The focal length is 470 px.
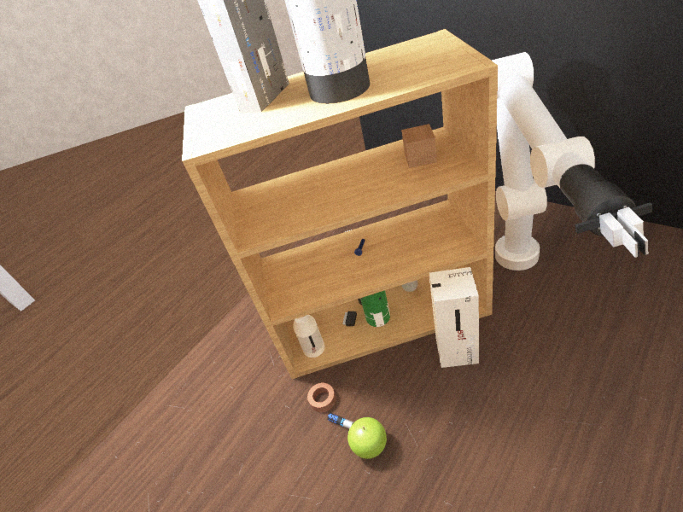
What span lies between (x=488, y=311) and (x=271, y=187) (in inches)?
19.95

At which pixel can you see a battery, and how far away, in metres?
[340, 421], 0.849 metres

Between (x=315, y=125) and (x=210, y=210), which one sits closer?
(x=315, y=125)

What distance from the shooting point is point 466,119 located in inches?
29.44

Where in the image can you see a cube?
[419, 146]

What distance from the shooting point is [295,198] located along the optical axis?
793 mm

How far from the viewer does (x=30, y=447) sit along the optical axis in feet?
6.075

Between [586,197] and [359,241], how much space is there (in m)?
0.424

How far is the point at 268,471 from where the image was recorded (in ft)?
2.699

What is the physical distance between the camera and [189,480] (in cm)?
84.1

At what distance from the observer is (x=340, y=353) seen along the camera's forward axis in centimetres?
95.9

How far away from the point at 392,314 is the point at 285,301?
0.262m

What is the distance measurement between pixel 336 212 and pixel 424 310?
366 millimetres

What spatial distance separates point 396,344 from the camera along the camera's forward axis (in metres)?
0.959

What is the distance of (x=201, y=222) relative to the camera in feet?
9.074

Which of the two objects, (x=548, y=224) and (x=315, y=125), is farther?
(x=548, y=224)

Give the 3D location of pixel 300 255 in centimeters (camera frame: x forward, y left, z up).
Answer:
(94.6, 8.4, 0.1)

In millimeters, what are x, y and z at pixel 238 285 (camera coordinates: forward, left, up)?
(2296, 508, -145)

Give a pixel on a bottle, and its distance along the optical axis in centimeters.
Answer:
[308, 335], 91.8 centimeters
